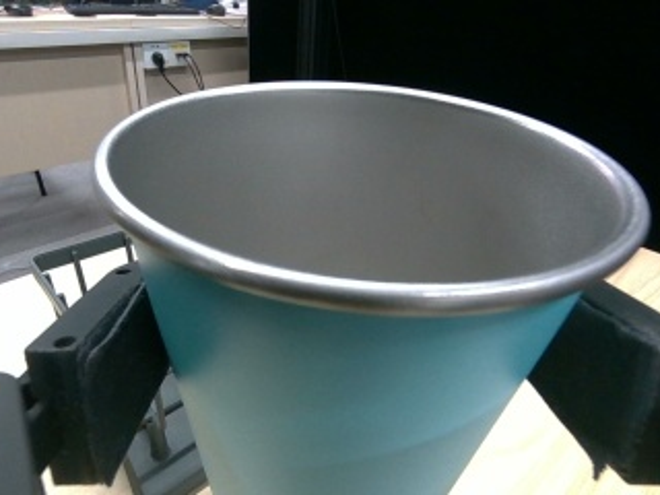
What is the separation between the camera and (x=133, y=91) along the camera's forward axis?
148.5 cm

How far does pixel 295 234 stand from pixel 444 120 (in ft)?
0.164

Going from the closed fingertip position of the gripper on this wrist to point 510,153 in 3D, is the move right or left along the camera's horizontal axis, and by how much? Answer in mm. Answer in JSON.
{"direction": "right", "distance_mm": 34}

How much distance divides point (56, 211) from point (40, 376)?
6.985ft

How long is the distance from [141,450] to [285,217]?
169 millimetres

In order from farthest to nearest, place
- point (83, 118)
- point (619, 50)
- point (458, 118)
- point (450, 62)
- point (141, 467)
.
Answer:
point (83, 118) > point (450, 62) > point (619, 50) > point (141, 467) > point (458, 118)

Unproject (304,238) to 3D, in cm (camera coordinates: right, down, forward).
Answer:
(-0.8, -0.3, 13.0)

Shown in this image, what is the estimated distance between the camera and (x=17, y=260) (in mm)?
1524

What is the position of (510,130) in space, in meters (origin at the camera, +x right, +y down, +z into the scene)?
(0.037, -0.024, 0.094)

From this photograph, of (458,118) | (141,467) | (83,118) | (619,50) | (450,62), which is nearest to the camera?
(458,118)

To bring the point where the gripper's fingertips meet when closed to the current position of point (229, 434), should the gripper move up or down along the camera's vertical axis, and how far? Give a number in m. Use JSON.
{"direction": "down", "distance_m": 0.021}

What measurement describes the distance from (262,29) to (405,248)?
57.84 inches

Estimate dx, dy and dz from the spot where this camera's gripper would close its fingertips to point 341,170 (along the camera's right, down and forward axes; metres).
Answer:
(0.000, -0.029, 0.010)

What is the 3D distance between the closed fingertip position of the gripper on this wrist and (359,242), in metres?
0.022

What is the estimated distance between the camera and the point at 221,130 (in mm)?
98

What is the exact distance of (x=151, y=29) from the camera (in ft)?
4.667

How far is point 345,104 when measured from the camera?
114 mm

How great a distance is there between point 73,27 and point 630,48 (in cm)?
140.6

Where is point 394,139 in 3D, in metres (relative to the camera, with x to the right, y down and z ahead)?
(0.016, -0.028, 0.116)

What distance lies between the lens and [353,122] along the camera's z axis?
0.384ft

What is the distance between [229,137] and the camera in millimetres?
101

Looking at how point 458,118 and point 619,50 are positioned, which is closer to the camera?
point 458,118

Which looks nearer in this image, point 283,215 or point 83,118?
point 283,215

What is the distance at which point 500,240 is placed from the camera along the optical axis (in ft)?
0.320

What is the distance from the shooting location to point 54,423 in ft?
0.212

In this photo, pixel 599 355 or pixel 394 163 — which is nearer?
pixel 599 355

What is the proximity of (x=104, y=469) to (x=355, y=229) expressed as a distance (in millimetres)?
86
